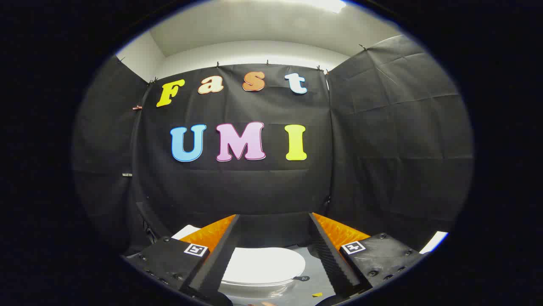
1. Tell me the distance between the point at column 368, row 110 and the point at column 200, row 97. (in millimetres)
1386 millimetres
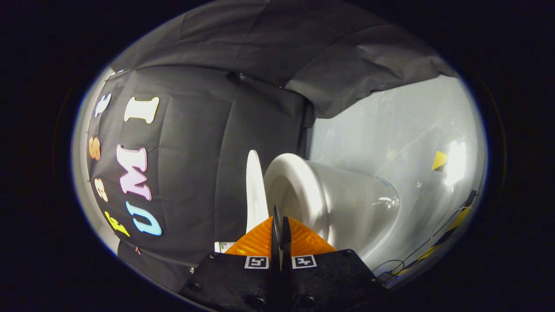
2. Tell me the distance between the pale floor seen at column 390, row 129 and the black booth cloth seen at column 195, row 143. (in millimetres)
845 millimetres
